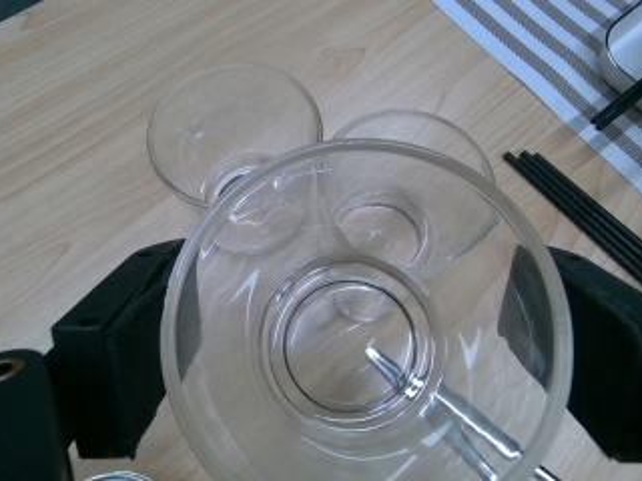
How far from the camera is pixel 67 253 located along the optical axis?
9.76 inches

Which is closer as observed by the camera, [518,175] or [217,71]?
[217,71]

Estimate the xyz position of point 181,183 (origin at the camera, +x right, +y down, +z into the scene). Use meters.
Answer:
(-0.059, -0.024, 0.181)

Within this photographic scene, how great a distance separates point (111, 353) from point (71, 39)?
314 mm

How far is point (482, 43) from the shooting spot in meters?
0.309

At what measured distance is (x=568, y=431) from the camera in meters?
0.229

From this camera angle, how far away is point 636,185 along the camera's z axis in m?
0.277

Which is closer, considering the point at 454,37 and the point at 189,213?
the point at 189,213

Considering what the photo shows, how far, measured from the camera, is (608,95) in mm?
299

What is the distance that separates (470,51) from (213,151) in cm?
20.2

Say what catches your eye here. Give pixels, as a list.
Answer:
- clear glass (366,309)

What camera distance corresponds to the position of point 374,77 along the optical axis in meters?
0.296

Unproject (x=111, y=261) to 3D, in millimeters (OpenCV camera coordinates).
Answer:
(-121, 12, 247)

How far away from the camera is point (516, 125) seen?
0.946 feet

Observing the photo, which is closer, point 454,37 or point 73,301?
point 73,301

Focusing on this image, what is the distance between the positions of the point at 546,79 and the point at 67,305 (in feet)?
1.106

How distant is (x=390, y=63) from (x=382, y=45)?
0.016 m

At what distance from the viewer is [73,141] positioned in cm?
27.1
